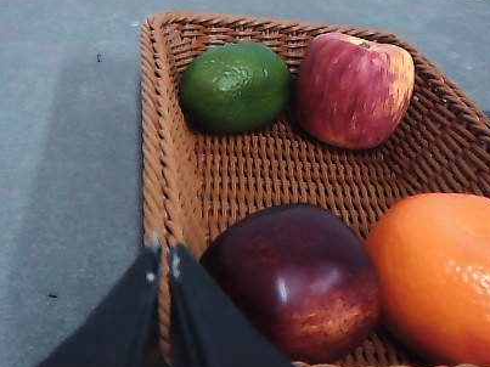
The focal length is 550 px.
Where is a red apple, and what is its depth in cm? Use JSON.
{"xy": [355, 82], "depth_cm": 32.8}
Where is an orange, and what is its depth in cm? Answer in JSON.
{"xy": [458, 257], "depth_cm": 21.0}
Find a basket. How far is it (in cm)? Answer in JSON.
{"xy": [204, 179], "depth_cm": 32.4}
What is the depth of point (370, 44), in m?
0.344
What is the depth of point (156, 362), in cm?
11.1
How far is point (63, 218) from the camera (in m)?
0.300
